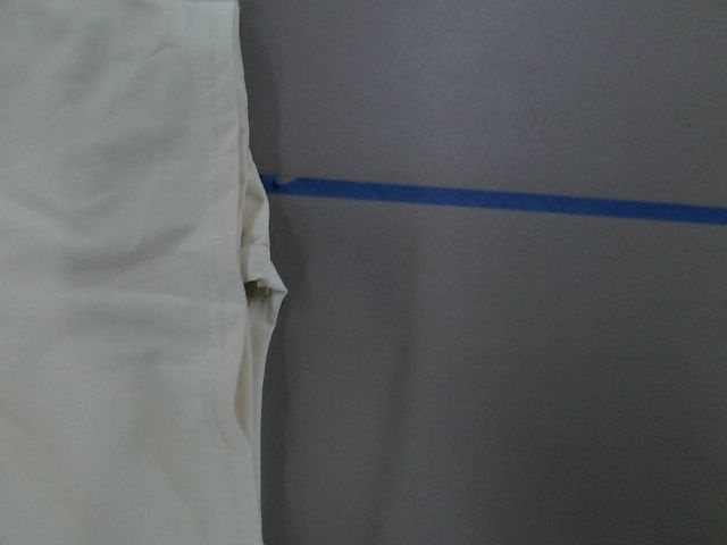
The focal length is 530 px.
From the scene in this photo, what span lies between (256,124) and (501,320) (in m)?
0.17

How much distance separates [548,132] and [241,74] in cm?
17.1

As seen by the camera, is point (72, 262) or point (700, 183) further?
point (700, 183)

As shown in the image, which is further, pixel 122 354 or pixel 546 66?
pixel 546 66

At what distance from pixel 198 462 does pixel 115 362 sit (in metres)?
0.07

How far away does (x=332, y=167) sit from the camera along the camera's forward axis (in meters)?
0.29

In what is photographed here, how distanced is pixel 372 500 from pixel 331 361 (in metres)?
0.07

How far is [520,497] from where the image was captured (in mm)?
274

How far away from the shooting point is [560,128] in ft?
0.97

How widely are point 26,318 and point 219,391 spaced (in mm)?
102

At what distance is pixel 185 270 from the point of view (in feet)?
0.88

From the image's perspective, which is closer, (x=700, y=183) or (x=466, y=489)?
(x=466, y=489)

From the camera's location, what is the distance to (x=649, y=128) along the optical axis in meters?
0.30

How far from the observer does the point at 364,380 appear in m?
0.28

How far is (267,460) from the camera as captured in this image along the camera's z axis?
0.27 m

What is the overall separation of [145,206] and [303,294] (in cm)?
9.3

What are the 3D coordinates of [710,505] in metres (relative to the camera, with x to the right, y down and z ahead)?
(0.184, 0.126, 0.279)

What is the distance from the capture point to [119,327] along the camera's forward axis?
0.26 meters

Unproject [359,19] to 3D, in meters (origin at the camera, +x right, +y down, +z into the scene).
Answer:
(-0.003, -0.142, 0.296)

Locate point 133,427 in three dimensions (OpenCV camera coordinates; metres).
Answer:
(-0.115, 0.078, 0.260)

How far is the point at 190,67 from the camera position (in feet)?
0.93
